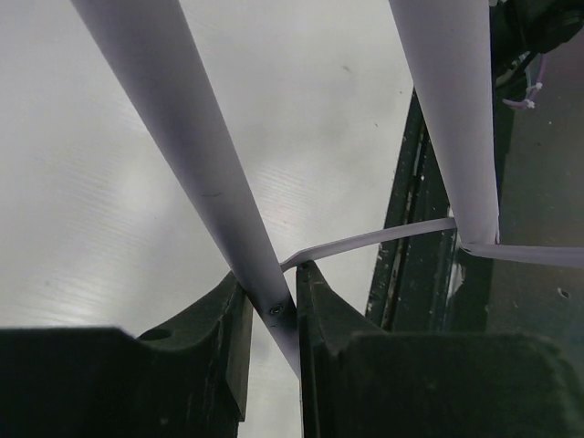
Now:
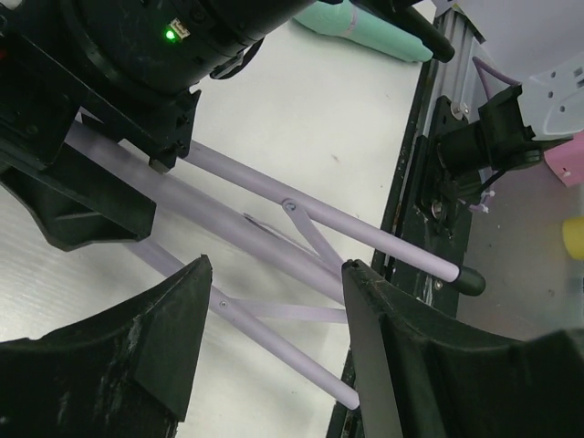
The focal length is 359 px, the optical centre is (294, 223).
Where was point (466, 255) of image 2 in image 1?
[509, 157]
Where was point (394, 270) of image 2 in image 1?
[423, 178]
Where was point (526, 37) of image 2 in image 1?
out of view
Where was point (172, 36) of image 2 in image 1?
out of view
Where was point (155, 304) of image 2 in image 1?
on the gripper
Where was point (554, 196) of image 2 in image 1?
out of view
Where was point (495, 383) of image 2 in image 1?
on the gripper
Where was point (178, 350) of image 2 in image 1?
on the gripper
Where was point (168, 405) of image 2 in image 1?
on the gripper
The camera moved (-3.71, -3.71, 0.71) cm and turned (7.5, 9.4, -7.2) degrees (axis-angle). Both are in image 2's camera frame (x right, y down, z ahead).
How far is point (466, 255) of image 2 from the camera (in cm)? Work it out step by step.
Same point in image 1: (509, 157)
Lens distortion: small
Without the rotation = (509, 157) rotated by (-7.5, -9.4, 7.2) degrees = (437, 229)
Parallax in x = 437 - 466 = -29 px
Pixels from centre = 437 - 294 = 143 px
Depth = (focal length × move right - pixels from centre × move ahead) / parallax = (359 × (-3.71) - 143 × 0.71) / (-29) = (-1331.89 - 101.53) / (-29) = -1433.42 / (-29) = 49.4 cm
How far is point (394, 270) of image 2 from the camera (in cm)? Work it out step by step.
Same point in image 1: (423, 178)
Lens distortion: small
Without the rotation = (423, 178) rotated by (-7.5, -9.4, 7.2) degrees = (361, 238)
Parallax in x = 361 - 394 = -33 px
Pixels from centre = 361 - 294 = 67 px
Depth = (focal length × move right - pixels from centre × move ahead) / parallax = (359 × (-3.71) - 67 × 0.71) / (-33) = (-1331.89 - 47.57) / (-33) = -1379.46 / (-33) = 41.8 cm
